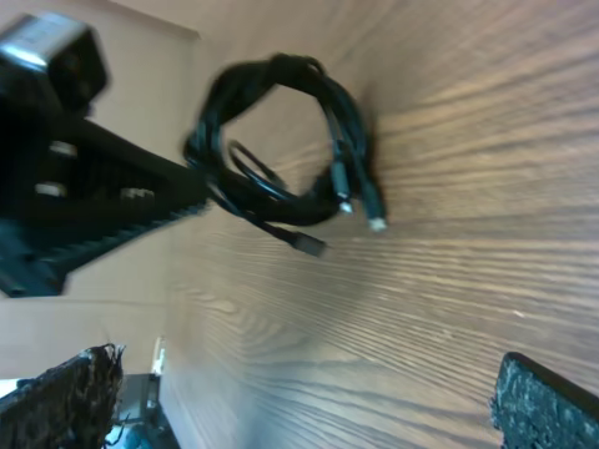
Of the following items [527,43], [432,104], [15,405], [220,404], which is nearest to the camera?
[15,405]

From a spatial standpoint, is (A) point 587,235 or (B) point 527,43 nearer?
(A) point 587,235

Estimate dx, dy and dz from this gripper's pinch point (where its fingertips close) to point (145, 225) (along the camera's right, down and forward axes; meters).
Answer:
(-0.072, -0.034, 0.088)

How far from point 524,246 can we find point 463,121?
75 mm

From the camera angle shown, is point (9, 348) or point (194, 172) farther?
point (9, 348)

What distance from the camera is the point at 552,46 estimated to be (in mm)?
172

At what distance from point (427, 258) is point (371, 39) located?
17.3 cm

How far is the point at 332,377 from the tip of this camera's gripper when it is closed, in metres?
0.219

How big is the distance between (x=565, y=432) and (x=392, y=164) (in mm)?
208

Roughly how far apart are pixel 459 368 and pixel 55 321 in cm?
80.7

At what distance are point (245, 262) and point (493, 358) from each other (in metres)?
0.340

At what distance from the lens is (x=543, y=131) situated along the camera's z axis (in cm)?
17.2

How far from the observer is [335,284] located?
1.013ft

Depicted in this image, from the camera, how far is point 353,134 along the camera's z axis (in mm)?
264

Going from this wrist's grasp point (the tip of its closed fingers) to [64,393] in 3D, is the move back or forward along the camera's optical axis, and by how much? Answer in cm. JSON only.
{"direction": "back", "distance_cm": 2.0}

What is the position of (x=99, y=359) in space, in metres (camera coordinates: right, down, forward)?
(-0.042, 0.028, 0.086)

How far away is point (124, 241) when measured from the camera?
0.187 metres

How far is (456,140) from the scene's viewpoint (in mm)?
215

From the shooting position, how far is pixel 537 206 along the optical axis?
6.73 inches

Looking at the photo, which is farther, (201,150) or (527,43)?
(201,150)

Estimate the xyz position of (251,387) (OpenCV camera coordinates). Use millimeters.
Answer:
(-51, 173, 433)

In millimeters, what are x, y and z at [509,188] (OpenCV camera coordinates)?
(97, -17, 184)

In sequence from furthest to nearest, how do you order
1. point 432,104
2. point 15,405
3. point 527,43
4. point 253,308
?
point 253,308, point 432,104, point 527,43, point 15,405

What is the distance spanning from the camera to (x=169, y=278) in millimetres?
888

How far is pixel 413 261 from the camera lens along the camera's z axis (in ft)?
0.771

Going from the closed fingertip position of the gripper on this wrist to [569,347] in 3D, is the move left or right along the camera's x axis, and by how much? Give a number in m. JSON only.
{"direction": "right", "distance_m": 0.103}

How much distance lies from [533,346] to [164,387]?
830mm
